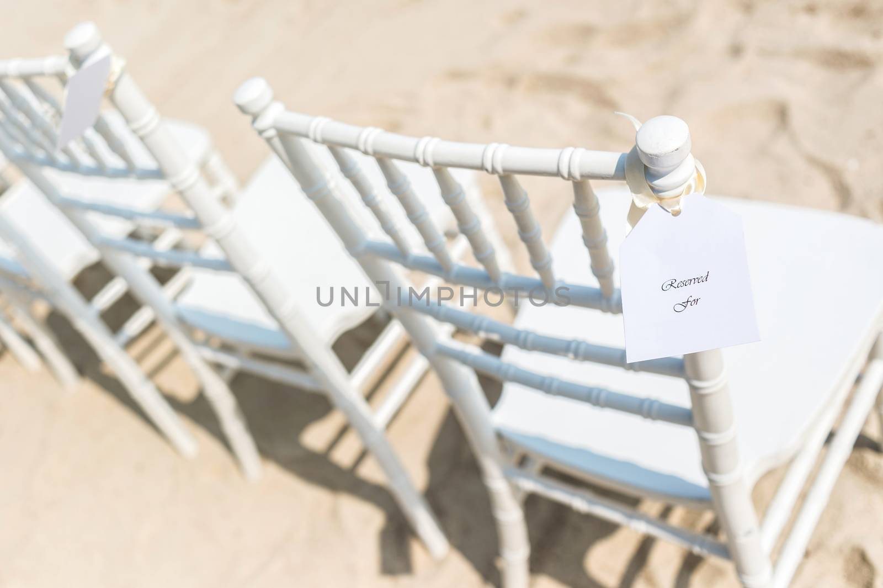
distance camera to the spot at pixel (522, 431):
43 inches.
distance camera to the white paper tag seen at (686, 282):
28 inches.
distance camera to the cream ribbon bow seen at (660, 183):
27 inches.
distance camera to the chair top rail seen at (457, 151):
31 inches.
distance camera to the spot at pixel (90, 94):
39 inches.
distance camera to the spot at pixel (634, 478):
40 inches.
